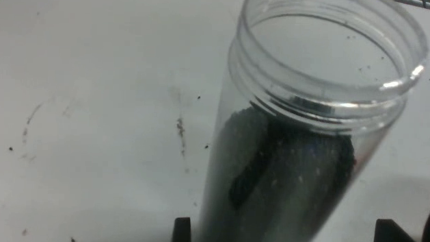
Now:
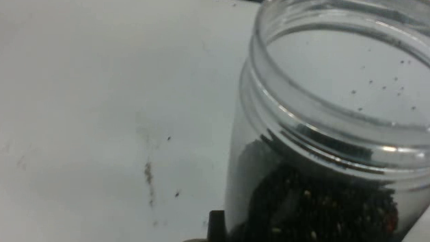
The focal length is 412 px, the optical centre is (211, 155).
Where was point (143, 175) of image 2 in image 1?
[176, 128]
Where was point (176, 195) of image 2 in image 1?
[206, 147]
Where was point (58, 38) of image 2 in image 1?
[95, 2]
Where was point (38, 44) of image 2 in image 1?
[77, 7]
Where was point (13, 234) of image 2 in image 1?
[61, 173]
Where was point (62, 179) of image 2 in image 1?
[103, 128]
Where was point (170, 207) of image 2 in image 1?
[200, 157]
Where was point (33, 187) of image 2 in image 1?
[77, 134]
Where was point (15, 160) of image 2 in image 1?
[60, 111]
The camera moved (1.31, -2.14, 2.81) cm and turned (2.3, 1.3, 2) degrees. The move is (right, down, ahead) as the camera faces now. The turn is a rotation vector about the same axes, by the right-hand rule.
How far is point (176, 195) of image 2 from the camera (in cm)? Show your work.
In image 1: (206, 147)
Lens distortion: small
Without the rotation = (206, 147) rotated by (-2.3, -1.3, -2) degrees = (197, 164)
Disparity in y = 164 - 195 = -31 px
Pixels from centre = 164 - 155 = 9 px
Depth = (focal length * move down - pixels from centre * move ahead) / disparity = (412 * (-2.14) - 9 * 2.81) / (-31) = (-881.68 - 25.29) / (-31) = -906.97 / (-31) = 29.3 cm
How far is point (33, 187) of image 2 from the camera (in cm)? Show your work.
In image 1: (77, 134)
Lens distortion: small
Without the rotation = (77, 134) rotated by (-2.3, -1.3, -2) degrees = (66, 155)
Disparity in x = 66 - 33 = 33 px
Pixels from centre = 66 - 211 = -145 px
Depth = (focal length * move right - pixels from centre * move ahead) / disparity = (412 * 1.31 - (-145) * 2.81) / 33 = (539.72 - (-407.45)) / 33 = 947.17 / 33 = 28.7 cm
